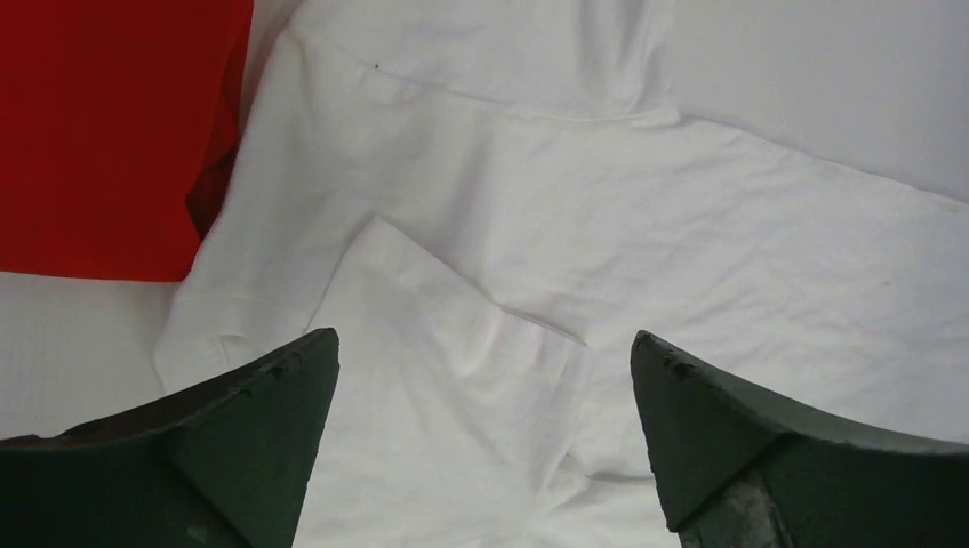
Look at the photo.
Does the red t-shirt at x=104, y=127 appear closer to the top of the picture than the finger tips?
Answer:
Yes.
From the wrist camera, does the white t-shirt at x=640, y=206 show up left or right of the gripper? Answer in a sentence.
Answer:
To reach the white t-shirt at x=640, y=206, the hand has to go right.
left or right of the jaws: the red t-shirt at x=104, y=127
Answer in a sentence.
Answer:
Compared with the jaws, the red t-shirt at x=104, y=127 is off to the left.
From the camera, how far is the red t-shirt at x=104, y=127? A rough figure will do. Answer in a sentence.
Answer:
The red t-shirt at x=104, y=127 lies at roughly 8 inches from the camera.
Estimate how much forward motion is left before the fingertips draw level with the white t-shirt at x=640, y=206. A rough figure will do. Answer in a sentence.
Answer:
Measured along the approach axis, the fingertips are short of the white t-shirt at x=640, y=206 by 5 inches.
